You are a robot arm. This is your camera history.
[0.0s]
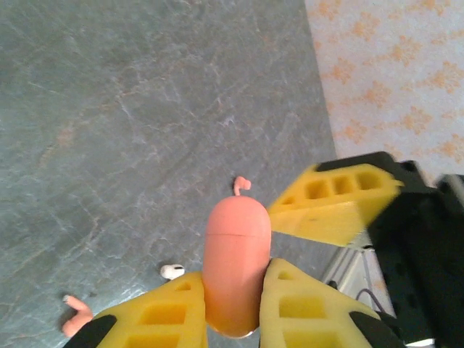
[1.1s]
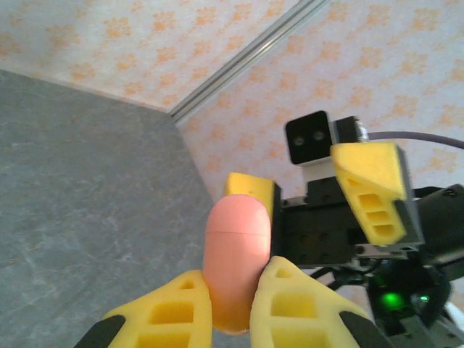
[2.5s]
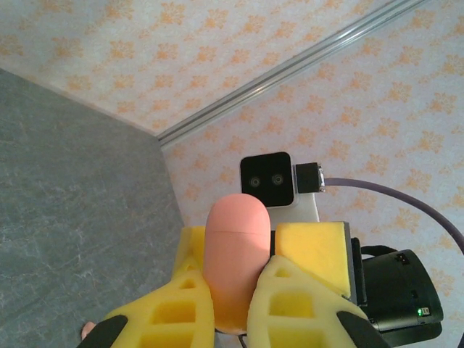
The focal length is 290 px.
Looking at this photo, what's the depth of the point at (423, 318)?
The depth is 20.8 centimetres.
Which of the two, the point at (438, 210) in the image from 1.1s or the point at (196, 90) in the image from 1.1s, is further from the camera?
My answer is the point at (196, 90) in the image from 1.1s.
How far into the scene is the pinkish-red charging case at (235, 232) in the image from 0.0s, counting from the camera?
It's roughly 8.4 centimetres from the lens.
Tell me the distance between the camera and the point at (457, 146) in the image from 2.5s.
Roughly 63.8 centimetres from the viewpoint.
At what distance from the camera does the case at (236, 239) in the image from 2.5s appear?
It's 8.4 centimetres away.
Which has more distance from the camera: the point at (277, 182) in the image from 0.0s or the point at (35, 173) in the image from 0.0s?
The point at (277, 182) in the image from 0.0s is the more distant one.
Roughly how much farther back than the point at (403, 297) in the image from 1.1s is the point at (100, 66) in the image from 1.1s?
It's 34.0 centimetres deeper.
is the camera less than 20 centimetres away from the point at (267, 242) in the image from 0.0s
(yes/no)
Yes.
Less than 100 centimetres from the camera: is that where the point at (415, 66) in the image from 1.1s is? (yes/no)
Yes.
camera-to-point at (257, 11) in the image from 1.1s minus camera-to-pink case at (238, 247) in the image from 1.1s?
59.2 centimetres farther.
